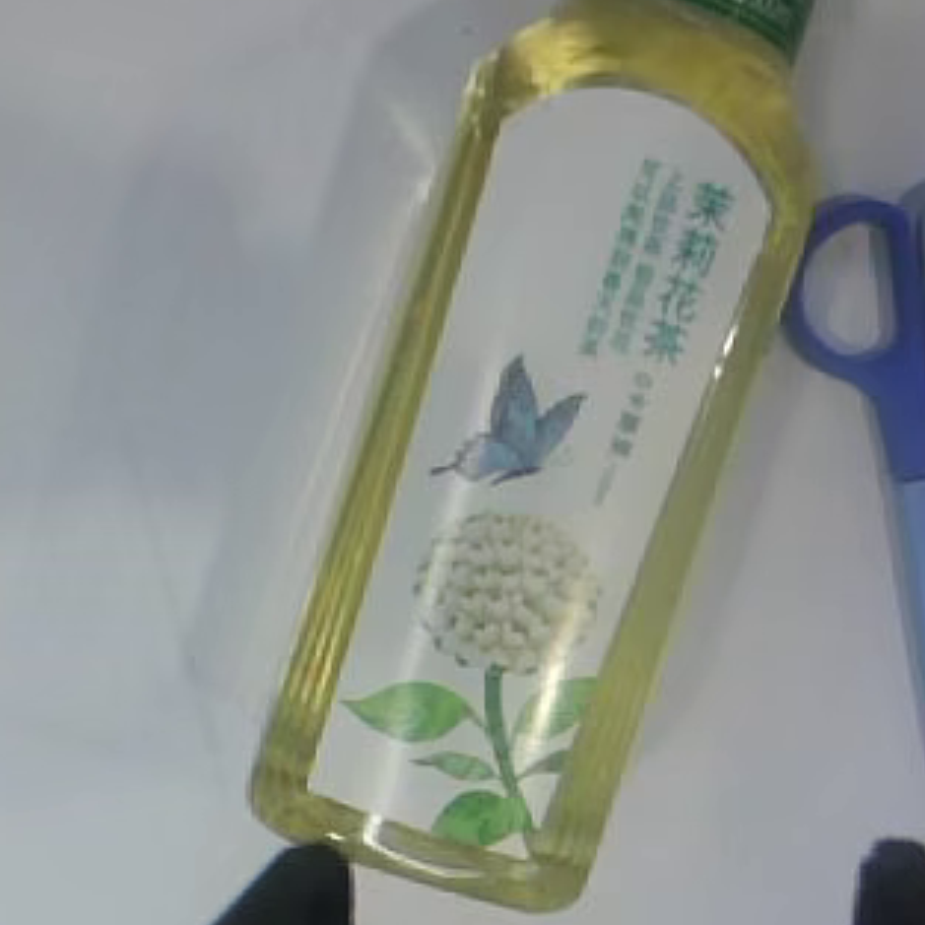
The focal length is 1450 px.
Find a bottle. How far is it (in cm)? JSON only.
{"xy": [551, 465], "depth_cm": 22.2}
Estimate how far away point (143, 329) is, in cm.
27.6
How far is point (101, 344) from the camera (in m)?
0.275
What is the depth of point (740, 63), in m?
0.227
